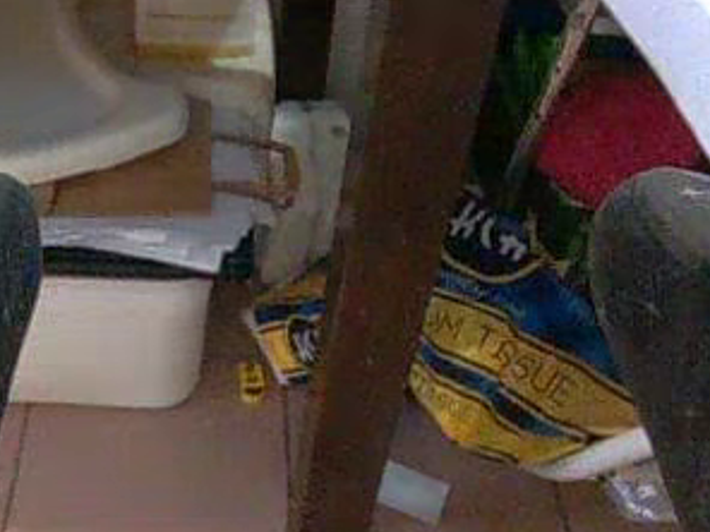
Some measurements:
which one is more distant pixel (253,384) or pixel (495,315) pixel (253,384)
Measure the straight-line distance from pixel (253,384) to pixel (284,183). I need it in inches. 10.1
how far away is pixel (315,22) from the camera in this shot
I need it in inches. 44.3
Please compare pixel (512,324) and pixel (293,377) and say which is nearer to the camera. pixel (512,324)
What's the camera's distance to pixel (284,183) in inches? 37.0
